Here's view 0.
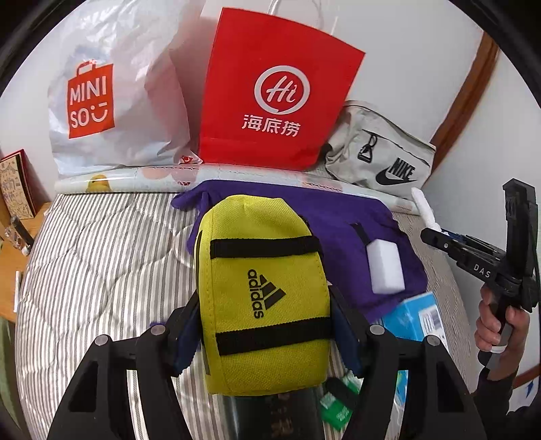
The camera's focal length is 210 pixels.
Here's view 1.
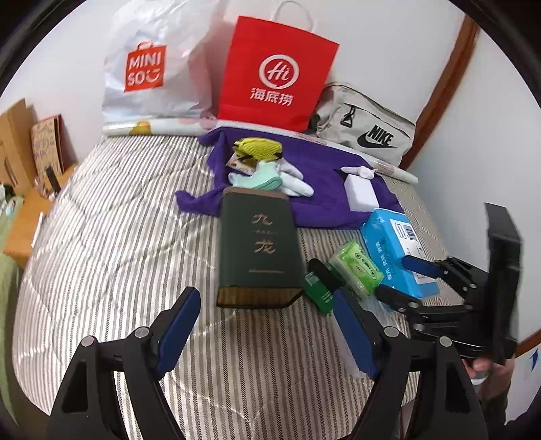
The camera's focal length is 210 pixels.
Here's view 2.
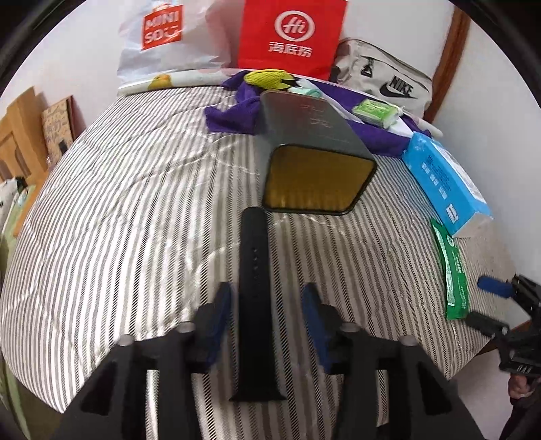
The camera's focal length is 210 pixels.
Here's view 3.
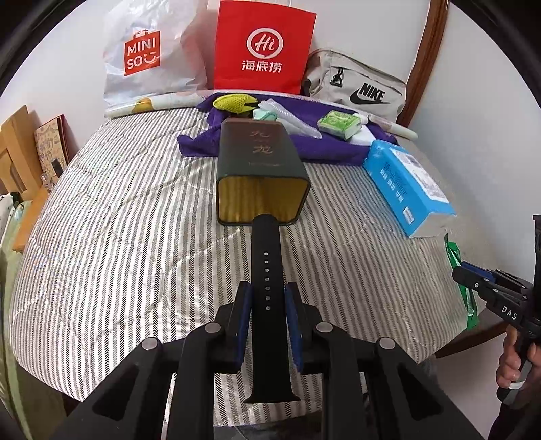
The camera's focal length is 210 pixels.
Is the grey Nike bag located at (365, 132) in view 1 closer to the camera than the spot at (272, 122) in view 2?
no
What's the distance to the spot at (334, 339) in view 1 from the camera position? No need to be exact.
215 mm
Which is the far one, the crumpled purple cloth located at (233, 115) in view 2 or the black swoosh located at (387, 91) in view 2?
the black swoosh
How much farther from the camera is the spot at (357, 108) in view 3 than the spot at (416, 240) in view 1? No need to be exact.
173 mm
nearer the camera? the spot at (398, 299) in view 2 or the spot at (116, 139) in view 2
the spot at (398, 299) in view 2
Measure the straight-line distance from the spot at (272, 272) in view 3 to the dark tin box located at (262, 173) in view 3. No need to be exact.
78 mm
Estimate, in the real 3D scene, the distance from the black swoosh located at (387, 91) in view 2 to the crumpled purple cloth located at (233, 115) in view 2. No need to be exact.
456 mm
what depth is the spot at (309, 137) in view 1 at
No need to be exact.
426 mm
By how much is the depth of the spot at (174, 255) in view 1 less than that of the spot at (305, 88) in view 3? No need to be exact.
246 mm
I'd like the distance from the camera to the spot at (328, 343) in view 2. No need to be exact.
70 mm
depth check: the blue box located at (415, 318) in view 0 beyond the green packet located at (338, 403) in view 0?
yes
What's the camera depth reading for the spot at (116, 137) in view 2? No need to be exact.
204 mm
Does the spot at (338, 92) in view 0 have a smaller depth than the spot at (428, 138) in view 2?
no
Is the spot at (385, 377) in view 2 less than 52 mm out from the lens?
no
